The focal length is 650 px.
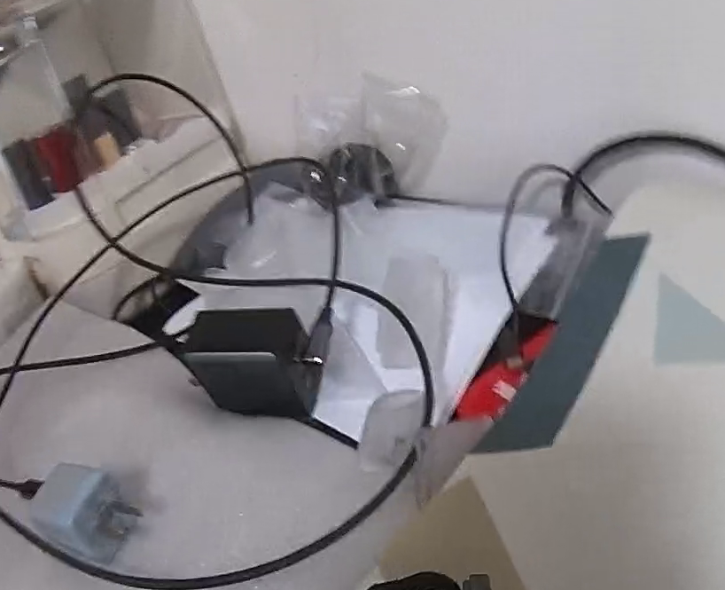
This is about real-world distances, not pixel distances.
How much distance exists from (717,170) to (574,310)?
0.13 m

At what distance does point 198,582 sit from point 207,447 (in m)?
0.09

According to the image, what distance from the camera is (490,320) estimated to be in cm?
34.0

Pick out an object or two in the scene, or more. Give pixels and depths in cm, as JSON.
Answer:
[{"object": "black power adapter", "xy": [254, 363], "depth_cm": 31.8}, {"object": "grey plug", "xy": [81, 509], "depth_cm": 23.8}]

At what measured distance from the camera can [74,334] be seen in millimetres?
432

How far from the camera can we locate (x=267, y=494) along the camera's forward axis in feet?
0.87

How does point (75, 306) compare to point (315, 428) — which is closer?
point (315, 428)

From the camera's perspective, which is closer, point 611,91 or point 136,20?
point 611,91

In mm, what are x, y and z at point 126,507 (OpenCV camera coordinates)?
(-98, 81, 249)

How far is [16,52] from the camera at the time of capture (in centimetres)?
42.1

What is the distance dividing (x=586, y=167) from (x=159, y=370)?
0.28 metres

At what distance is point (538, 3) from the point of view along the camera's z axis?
35.5 cm

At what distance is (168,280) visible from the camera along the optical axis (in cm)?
49.5

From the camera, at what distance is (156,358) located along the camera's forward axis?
38.6 cm

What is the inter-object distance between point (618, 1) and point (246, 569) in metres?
0.33

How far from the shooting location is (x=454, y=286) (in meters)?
0.36

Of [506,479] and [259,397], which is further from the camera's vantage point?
[259,397]

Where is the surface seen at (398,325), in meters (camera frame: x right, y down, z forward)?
(0.018, 0.015, 0.342)
